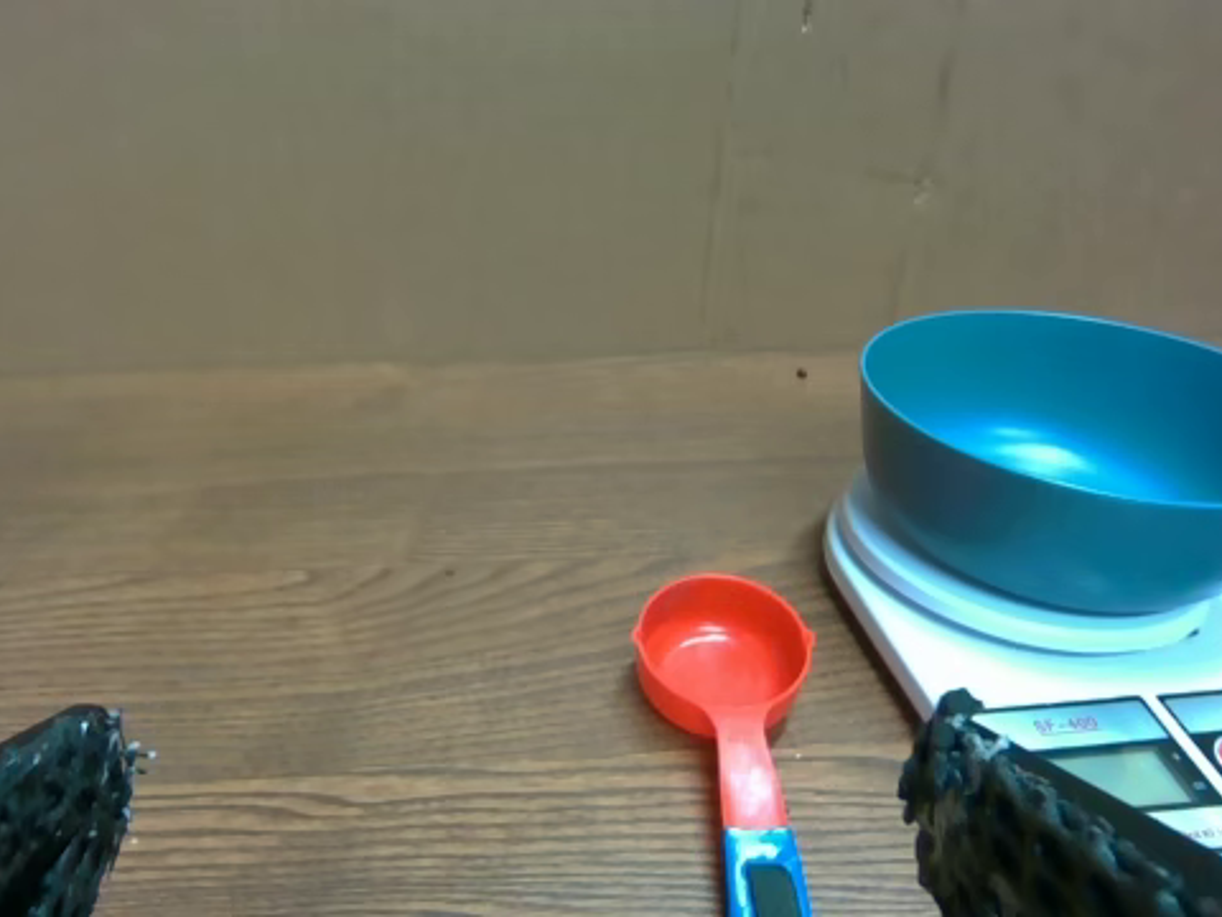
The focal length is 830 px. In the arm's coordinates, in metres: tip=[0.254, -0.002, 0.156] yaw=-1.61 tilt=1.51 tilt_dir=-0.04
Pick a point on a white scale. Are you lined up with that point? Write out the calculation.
White scale: at (1174, 701)
Where the gripper would land if it went straight down: below the picture
Error right in the picture ≈ 0.233 m
Error up in the picture ≈ 0.146 m
Picture right, in the arm's axes = (cos(yaw), sin(yaw)) = (cos(-1.61), sin(-1.61)) = (-0.039, -0.999)
Picture up, in the arm's axes = (-sin(yaw), cos(yaw)) = (0.999, -0.039)
Move = error right × picture right + error up × picture up = 0.233 × (-0.039, -0.999) + 0.146 × (0.999, -0.039) = (0.137, -0.238) m
Target = tip + move = (0.254, -0.002) + (0.137, -0.238) = (0.391, -0.240) m
Distance to move = √(0.137² + (-0.238)²) = 0.275 m
Lined up (within 0.02 m)? 0.275 ≥ 0.02, so no
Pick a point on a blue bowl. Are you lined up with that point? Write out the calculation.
Blue bowl: at (1106, 462)
Where the gripper would land if it went straight down: below the picture
Error right in the picture ≈ 0.274 m
Error up in the picture ≈ 0.269 m
Picture right, in the arm's axes = (cos(yaw), sin(yaw)) = (cos(-1.61), sin(-1.61)) = (-0.039, -0.999)
Picture up, in the arm's axes = (-sin(yaw), cos(yaw)) = (0.999, -0.039)
Move = error right × picture right + error up × picture up = 0.274 × (-0.039, -0.999) + 0.269 × (0.999, -0.039) = (0.258, -0.284) m
Target = tip + move = (0.254, -0.002) + (0.258, -0.284) = (0.512, -0.286) m
Distance to move = √(0.258² + (-0.284)²) = 0.384 m
Lined up (within 0.02 m)? 0.384 ≥ 0.02, so no
